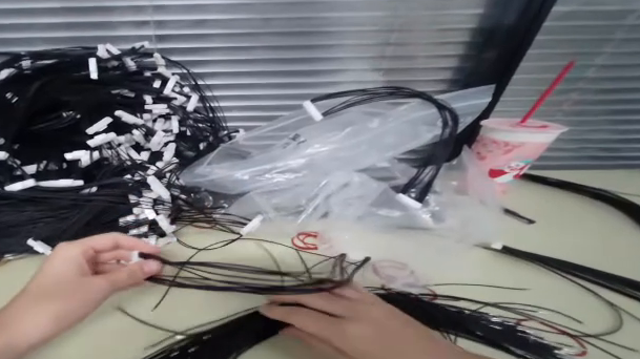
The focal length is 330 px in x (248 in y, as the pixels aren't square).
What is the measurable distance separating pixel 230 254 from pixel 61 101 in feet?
1.03

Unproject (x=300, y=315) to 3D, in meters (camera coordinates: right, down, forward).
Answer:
(-0.013, 0.128, 0.229)

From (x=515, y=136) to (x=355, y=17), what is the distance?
0.45m

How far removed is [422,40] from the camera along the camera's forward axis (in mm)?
832

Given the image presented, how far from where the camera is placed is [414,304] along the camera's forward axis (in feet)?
1.01

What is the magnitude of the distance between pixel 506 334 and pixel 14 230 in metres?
0.45

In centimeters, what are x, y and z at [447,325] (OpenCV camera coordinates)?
(9.8, 15.8, 29.7)

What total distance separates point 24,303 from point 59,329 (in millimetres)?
30

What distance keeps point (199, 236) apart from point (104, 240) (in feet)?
0.56

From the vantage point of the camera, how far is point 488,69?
0.65 m

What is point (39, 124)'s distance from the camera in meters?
0.31

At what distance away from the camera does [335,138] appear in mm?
408

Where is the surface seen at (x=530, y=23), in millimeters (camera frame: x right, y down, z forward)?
(256, -269, 620)

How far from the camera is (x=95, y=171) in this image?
302 mm

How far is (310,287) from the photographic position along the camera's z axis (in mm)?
213

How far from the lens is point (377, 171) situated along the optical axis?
0.44m

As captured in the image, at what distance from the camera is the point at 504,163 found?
575mm
